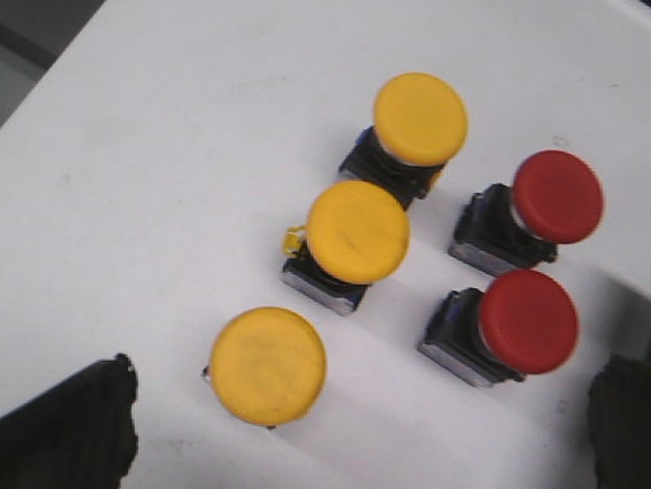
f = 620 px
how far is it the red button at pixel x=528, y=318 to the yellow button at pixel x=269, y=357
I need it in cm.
About 9 centimetres, straight-line.
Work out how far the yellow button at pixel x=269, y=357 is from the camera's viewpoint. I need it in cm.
It's roughly 20 centimetres from the lens.
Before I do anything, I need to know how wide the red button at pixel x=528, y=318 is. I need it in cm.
My estimate is 4 centimetres.
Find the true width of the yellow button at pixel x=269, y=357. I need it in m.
Somewhere near 0.04 metres.
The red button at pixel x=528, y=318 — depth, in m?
Approximately 0.23 metres.
